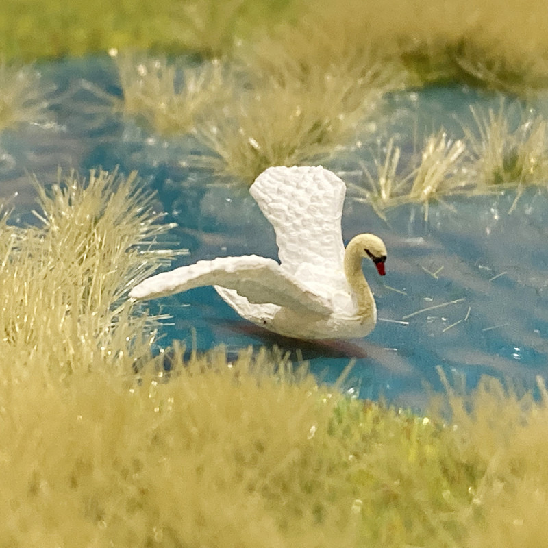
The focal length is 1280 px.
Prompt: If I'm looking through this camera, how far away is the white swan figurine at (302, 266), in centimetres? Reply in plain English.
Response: The distance between the lens and the white swan figurine at (302, 266) is 8.7 cm.

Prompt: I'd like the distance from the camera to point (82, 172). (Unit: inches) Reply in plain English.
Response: Point (82, 172) sits 3.9 in from the camera.

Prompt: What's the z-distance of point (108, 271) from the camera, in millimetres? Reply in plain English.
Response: The camera is separated from point (108, 271) by 88 mm.

